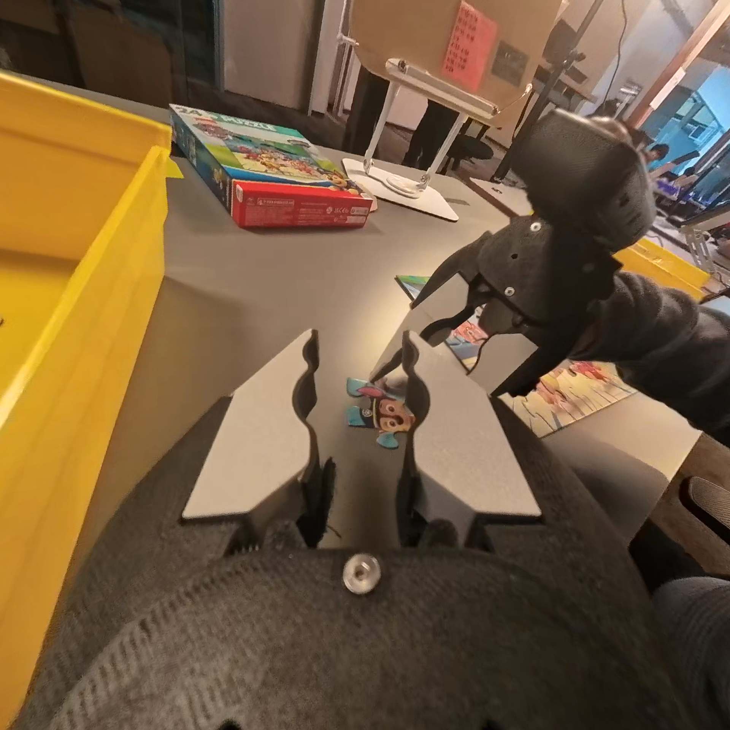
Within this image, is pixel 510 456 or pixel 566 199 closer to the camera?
pixel 510 456

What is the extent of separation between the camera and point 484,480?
70 millimetres

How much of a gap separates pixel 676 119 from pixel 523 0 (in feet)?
22.648

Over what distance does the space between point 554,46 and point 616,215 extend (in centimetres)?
284.6

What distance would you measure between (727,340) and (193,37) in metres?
4.370

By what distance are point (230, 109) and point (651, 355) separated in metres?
3.705

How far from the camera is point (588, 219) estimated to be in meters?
0.119

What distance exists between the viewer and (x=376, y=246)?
0.412 meters

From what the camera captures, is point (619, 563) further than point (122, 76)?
No

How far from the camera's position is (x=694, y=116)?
454.2cm

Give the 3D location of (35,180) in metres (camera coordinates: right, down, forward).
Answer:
(-0.201, -0.112, 0.187)

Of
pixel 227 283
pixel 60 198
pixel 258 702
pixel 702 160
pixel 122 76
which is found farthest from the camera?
pixel 702 160

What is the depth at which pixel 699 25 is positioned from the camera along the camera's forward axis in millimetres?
4002

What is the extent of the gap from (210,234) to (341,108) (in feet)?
16.424

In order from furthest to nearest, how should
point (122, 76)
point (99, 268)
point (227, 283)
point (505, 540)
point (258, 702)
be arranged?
point (122, 76) > point (227, 283) > point (99, 268) > point (505, 540) > point (258, 702)

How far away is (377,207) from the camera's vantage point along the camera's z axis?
0.498 m

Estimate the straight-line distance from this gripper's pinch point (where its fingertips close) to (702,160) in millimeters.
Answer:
7156

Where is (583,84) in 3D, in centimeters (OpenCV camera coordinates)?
(160.6, -206.5, 225.6)

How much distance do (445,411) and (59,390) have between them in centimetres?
11.1

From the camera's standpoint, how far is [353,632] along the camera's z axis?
1.72 inches

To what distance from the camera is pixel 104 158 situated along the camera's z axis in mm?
188

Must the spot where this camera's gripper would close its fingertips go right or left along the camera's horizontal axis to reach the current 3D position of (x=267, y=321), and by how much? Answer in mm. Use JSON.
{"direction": "left", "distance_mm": 81}

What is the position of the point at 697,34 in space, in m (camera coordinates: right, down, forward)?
(4.353, -4.333, 4.014)

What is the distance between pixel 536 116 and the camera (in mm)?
863

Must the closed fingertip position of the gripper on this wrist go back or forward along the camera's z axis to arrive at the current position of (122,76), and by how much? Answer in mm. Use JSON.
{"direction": "forward", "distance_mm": 1760}

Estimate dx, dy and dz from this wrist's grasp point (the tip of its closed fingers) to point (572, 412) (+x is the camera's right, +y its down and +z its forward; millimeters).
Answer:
(211, 64, 160)

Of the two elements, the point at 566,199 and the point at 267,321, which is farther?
the point at 267,321
